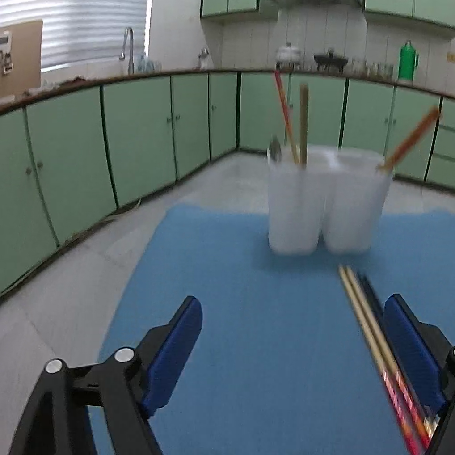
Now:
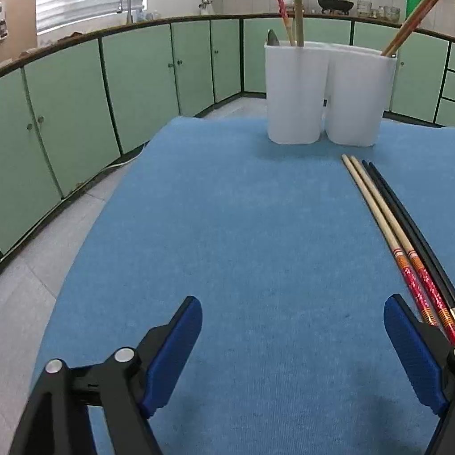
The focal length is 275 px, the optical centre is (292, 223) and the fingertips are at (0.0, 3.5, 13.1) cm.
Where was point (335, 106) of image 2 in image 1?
[333, 218]
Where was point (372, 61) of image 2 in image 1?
[371, 182]
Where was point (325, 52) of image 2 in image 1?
[326, 175]
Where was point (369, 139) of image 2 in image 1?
[365, 243]
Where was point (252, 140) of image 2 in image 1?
[253, 245]
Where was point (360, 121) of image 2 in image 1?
[356, 230]
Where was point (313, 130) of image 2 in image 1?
[312, 240]
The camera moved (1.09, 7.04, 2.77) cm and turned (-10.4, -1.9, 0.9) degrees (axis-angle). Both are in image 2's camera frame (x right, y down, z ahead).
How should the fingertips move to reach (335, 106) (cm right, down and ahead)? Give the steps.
Same point in image 1: (333, 218)
Lens distortion: too large to triangulate
Depth ≈ 29.9 cm
Right of the camera ≈ 5.0 cm
Down from the camera ≈ -13.8 cm
From the fingertips = (right, down, depth) - fingertips = (5.0, -13.8, 29.9) - (0.0, 3.5, 13.1) = (5.0, -17.3, 16.8) cm
Between the fingers? no
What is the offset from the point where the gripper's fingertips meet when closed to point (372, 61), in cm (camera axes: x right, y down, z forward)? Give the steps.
Same point in image 1: (371, 182)
Lens distortion: too large to triangulate
Depth ≈ 24.7 cm
Right of the camera ≈ 8.6 cm
Down from the camera ≈ -17.3 cm
From the fingertips = (right, down, depth) - fingertips = (8.6, -17.3, 24.7) - (0.0, 3.5, 13.1) = (8.6, -20.8, 11.6) cm
Between the fingers? no
